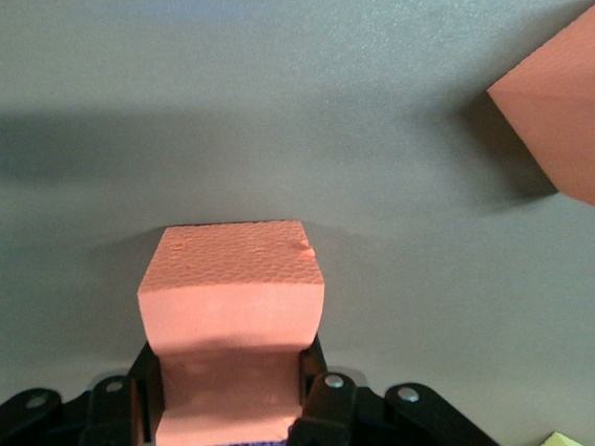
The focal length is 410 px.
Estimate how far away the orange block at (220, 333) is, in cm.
13.2
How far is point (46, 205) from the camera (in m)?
0.18
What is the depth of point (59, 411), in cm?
10.7
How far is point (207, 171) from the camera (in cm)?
17.7
